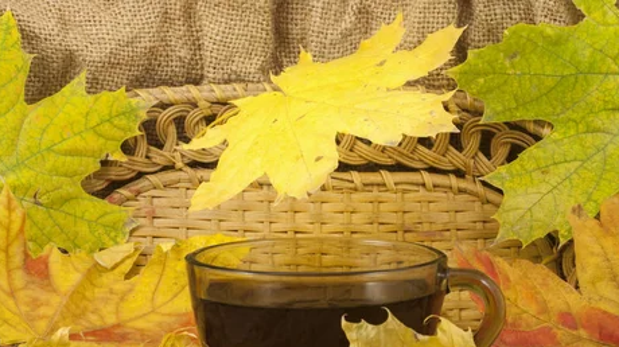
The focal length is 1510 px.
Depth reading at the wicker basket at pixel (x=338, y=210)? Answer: Approximately 26.3 inches
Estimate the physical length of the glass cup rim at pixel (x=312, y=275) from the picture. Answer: Approximately 4.0 inches
